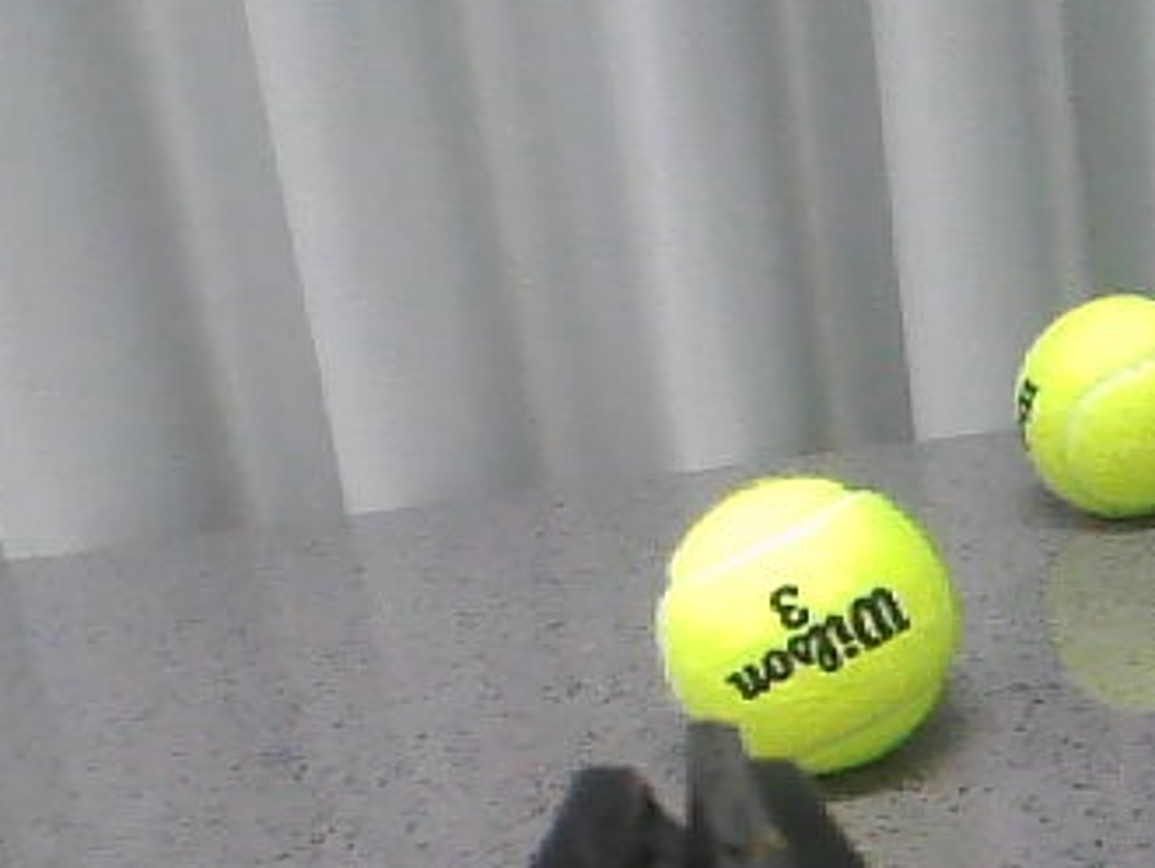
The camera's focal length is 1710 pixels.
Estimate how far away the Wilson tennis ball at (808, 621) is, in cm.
37.9
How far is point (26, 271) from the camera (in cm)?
65.8
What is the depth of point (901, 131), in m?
0.64
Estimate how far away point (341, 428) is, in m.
0.67
